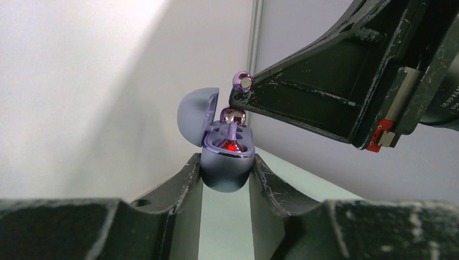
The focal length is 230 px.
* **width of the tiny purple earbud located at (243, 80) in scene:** 0.5 inches
